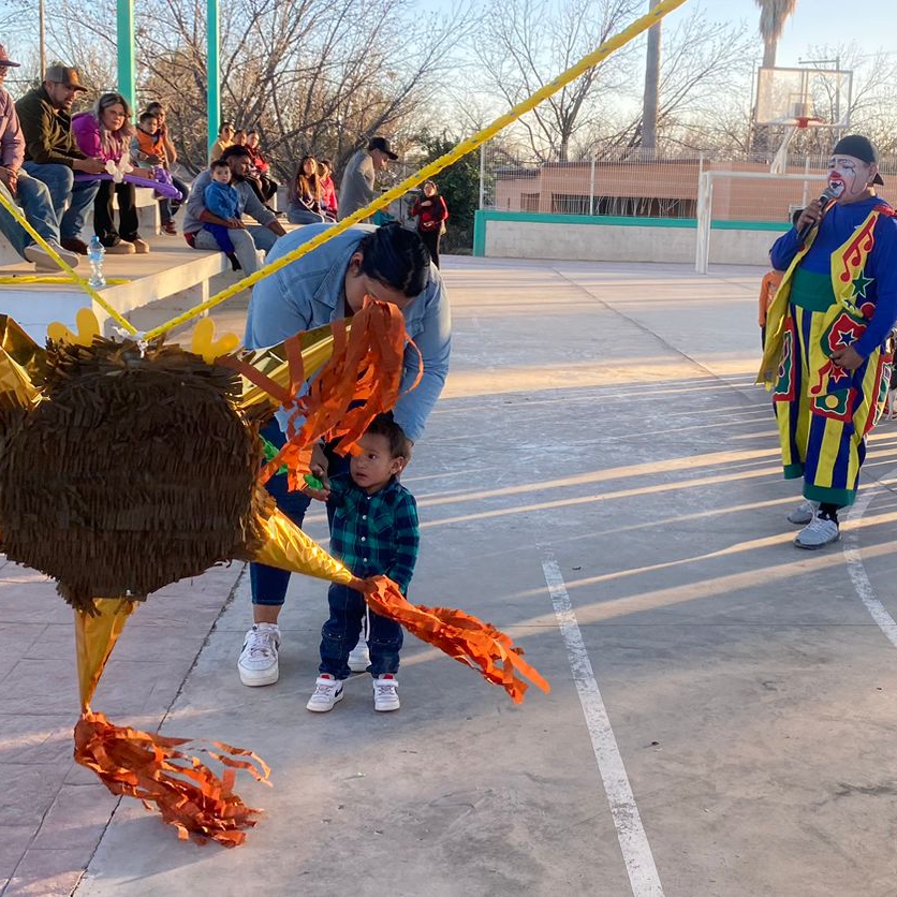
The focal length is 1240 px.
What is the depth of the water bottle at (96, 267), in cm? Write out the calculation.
Edges: (94, 238), (98, 290)
Physical span ≈ 30.2 cm
Span in the image = √((98 − 94)² + (290 − 238)²) = 52 px
Distance from the camera = focal length × physical span ÷ span in the image = 1240 × 30.2 ÷ 52 = 720.2 cm
